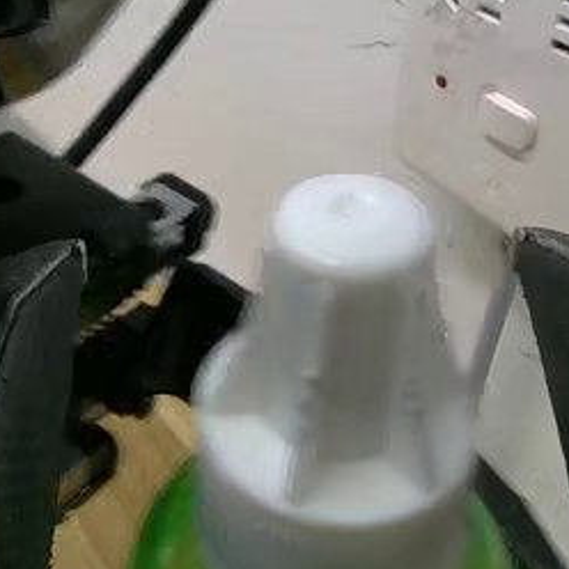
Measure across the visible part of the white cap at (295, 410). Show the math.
True size ≈ 3.0 cm
Opposite edges: (199, 414), (474, 405)
Size in the image = √((474 − 199)² + (414 − 405)²) = 275 px
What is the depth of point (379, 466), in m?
0.090
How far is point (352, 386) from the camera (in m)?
0.086
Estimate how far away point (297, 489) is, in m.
0.089
